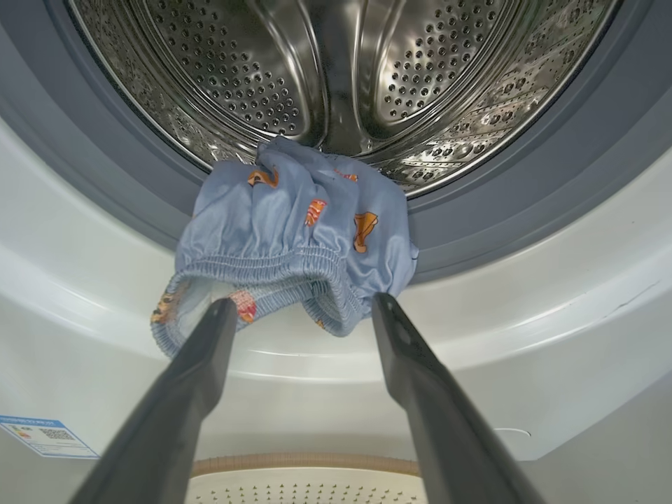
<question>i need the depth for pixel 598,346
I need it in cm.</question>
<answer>24.9 centimetres</answer>
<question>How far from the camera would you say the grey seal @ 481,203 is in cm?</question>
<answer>21.7 centimetres</answer>
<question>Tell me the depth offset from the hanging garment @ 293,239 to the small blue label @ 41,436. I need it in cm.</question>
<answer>14.3 centimetres</answer>
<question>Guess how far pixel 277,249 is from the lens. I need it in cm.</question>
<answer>15.5 centimetres</answer>
